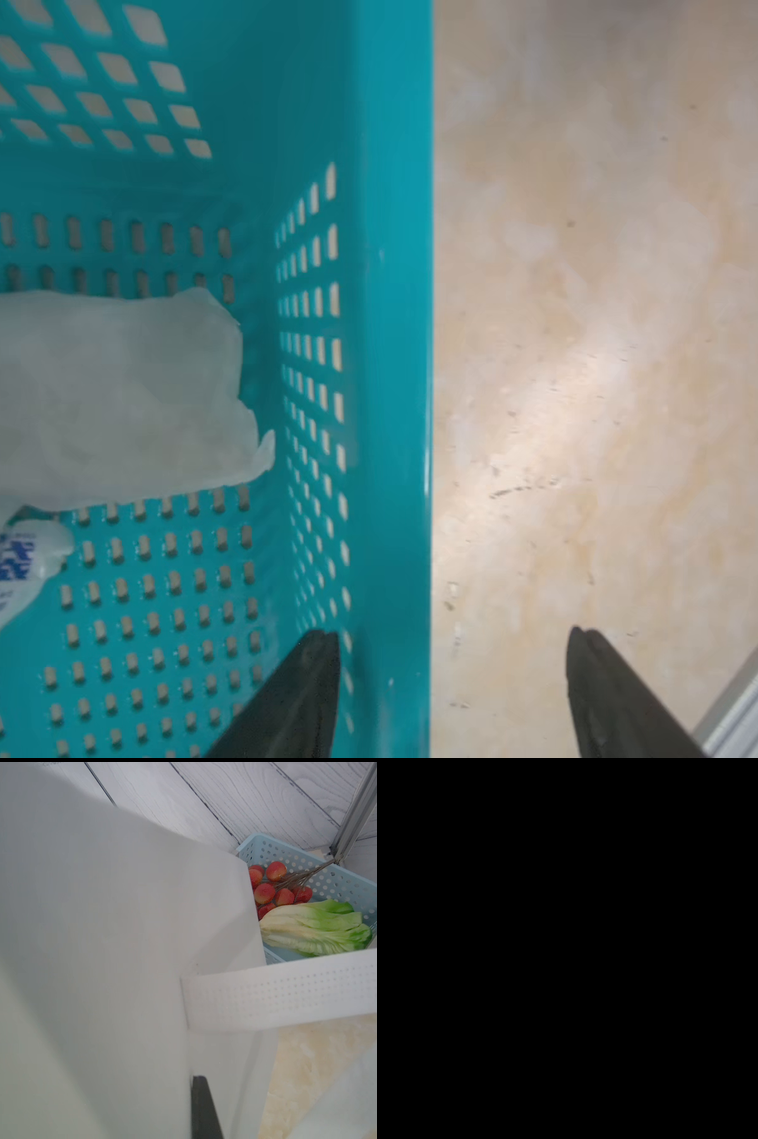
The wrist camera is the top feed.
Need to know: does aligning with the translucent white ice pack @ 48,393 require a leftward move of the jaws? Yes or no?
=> Yes.
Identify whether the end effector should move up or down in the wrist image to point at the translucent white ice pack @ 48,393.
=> It's up.
